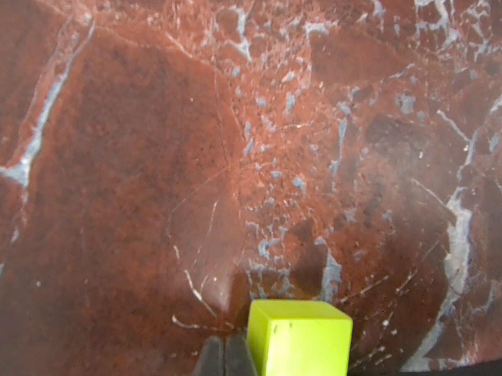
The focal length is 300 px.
To reach the lime green block, the hand has to go right.
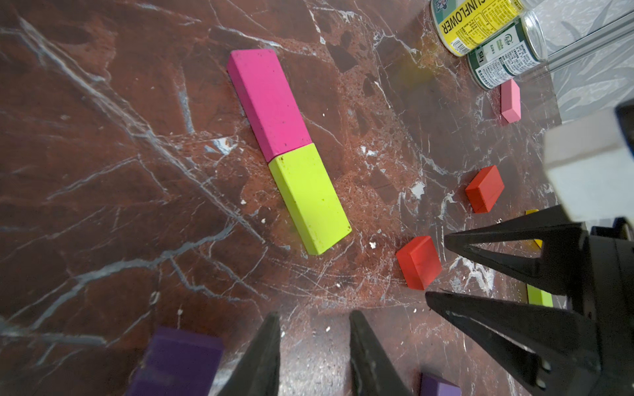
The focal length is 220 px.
To reach the red block at pixel (419, 261), the hand has to go right.
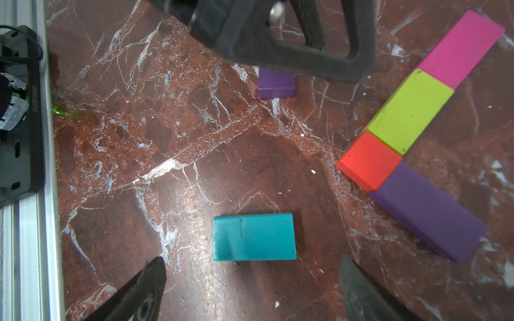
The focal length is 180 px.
To reach the purple block at pixel (443, 224), the hand has to go right.
